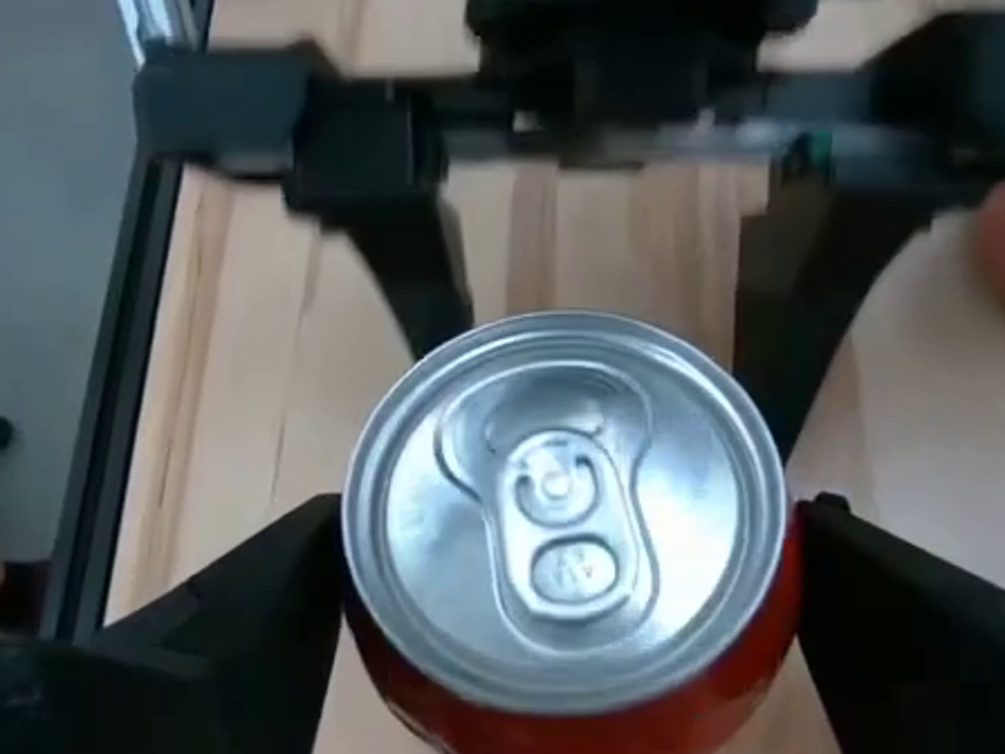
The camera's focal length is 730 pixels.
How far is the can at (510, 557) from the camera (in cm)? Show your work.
True size ≈ 5.6 cm
Opposite edges: (346, 557), (797, 557)
Apparent size = 797 - 346 = 451 px
Depth = focal length × true size / apparent size = 730 × 5.6 / 451 = 9.1 cm
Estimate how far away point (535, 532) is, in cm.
8.9
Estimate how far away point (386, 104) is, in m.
0.130
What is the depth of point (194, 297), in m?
0.251
